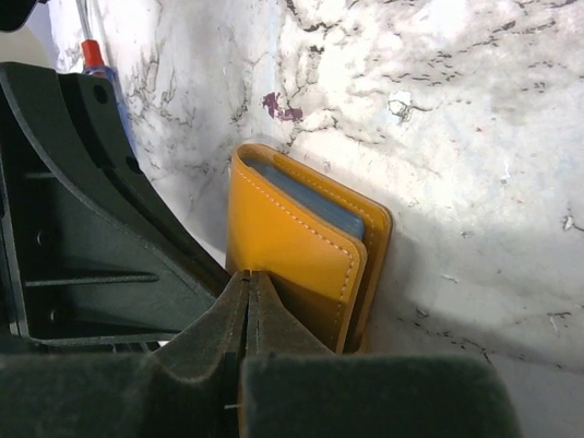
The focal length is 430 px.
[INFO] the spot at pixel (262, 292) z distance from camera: 120 millimeters
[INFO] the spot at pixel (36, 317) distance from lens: 153 millimeters
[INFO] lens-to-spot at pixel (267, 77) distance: 161 millimeters
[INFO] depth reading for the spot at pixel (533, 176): 90 millimeters
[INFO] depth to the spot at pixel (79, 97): 165 millimeters
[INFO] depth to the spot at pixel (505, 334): 100 millimeters
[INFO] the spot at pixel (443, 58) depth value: 102 millimeters
